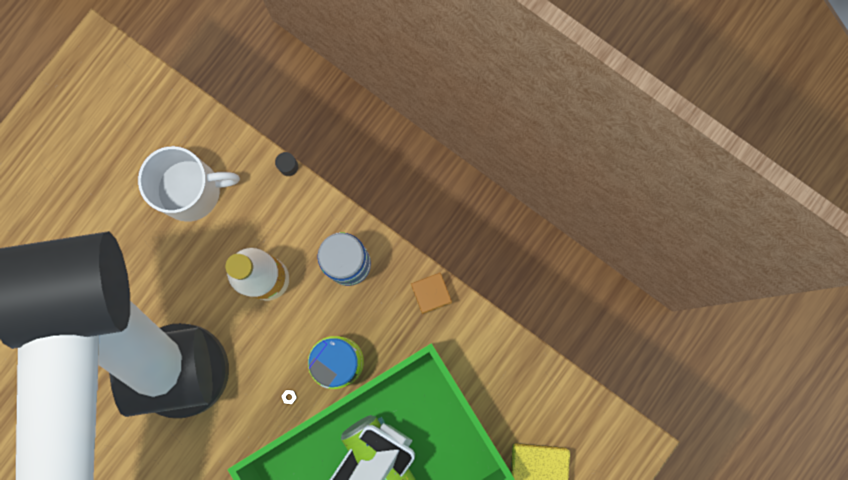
What's the depth to the point at column 790, row 154, in centimetres? Round it. Leave out the unit. 228
Does the point at column 634, row 233 appear deeper in the image than the cylinder at column 286, row 164? True or false? True.
From where this photo was taken, how far away is the jar at column 335, row 362, in centimetres? Round it. Leave out the unit. 139
Identify the one closer to the camera: the bottle at column 257, row 274 or the point at column 28, row 27. bottle at column 257, row 274
Does the camera see the point at column 146, row 408 at a greater distance than the point at column 91, row 283? True or false? True.
Any idea how far the point at column 159, row 188 is from the bottle at column 257, row 274, in centimetres? Round it. Leave out the unit. 28
